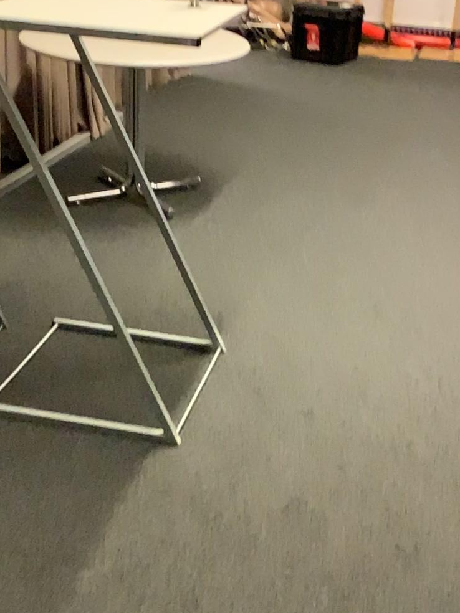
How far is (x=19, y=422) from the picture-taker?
2.78 metres

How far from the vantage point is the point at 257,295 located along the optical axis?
143 inches

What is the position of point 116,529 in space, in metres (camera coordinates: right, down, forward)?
(-0.27, 0.53, 2.38)

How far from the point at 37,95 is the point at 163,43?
979 mm

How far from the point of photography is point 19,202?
4340 mm

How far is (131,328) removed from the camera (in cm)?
325

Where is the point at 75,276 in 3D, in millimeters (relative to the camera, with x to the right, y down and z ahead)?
(-578, -110, 3701)

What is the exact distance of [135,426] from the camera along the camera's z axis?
2777mm

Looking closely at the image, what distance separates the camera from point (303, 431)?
282cm

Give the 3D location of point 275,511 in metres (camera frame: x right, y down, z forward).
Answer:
(0.11, 0.51, 2.48)

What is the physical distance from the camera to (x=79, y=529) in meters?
2.37

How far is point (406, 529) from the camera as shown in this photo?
2436 mm

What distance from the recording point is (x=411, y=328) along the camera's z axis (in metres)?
3.46
